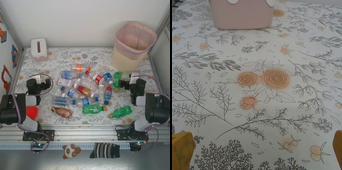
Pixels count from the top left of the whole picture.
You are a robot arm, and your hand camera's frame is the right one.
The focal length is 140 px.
Give the depth of the box at (240,13) relative to the camera. Report lengths in centimeters. A rough figure will do.
25
From the camera's point of view, is point (309,7) more than 10cm away? (Y/N)
Y.
What is the distance between the camera and point (313,60) in centimeters? A rough figure will do.
24
I'd like the distance from the camera to point (232,78). Report lengths in centimeters. A rough figure will do.
21
Camera-to-point (252,45) range in centimeters? A rough figure will do.
25
